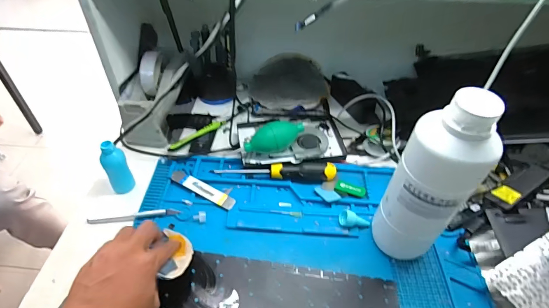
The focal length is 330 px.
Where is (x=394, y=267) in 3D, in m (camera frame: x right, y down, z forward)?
(0.159, 0.152, 0.443)

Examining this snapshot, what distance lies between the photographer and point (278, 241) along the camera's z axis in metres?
0.457

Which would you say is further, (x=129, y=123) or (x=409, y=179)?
(x=129, y=123)

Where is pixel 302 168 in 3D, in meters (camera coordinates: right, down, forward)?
(0.044, 0.024, 0.527)

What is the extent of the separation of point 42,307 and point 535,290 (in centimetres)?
59.7

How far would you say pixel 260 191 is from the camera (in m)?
0.522

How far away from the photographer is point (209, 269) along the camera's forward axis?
429 millimetres

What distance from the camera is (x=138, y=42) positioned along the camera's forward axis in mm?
611

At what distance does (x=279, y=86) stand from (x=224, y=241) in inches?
15.29

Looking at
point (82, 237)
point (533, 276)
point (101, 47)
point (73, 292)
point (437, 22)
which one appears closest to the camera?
point (73, 292)

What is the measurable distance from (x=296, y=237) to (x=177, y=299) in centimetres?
17.6

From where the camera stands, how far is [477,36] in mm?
635

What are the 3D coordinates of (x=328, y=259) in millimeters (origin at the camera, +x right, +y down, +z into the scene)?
(73, 143, 445)

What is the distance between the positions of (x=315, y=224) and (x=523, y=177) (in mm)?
309

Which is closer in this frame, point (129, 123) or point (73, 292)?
point (73, 292)

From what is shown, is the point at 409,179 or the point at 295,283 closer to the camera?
the point at 409,179

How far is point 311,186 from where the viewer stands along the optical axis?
52.7cm

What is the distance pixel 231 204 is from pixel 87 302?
22.8 cm

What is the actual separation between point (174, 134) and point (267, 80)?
0.235 metres

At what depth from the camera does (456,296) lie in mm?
420

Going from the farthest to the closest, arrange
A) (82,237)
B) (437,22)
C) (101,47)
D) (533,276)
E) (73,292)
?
(437,22)
(101,47)
(82,237)
(533,276)
(73,292)

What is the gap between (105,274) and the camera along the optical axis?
0.329 m

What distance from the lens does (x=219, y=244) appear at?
0.451m
